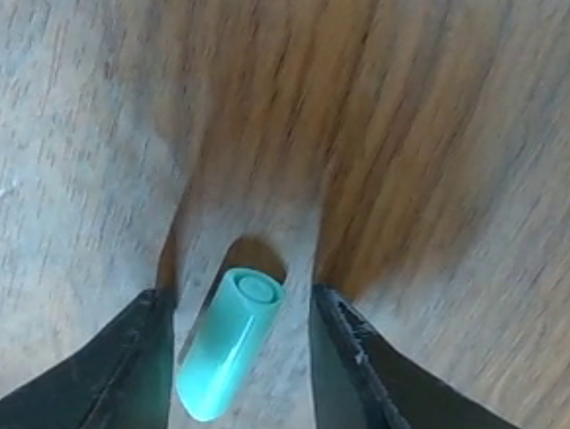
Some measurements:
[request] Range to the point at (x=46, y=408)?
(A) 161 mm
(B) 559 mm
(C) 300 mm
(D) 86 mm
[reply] D
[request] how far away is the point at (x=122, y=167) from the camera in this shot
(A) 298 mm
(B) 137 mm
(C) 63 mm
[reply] B
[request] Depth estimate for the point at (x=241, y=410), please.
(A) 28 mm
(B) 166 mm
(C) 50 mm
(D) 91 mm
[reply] B
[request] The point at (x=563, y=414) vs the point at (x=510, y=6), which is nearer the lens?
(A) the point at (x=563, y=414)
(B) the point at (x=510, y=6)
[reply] B
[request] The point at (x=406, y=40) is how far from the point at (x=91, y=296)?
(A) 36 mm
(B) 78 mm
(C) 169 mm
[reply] B
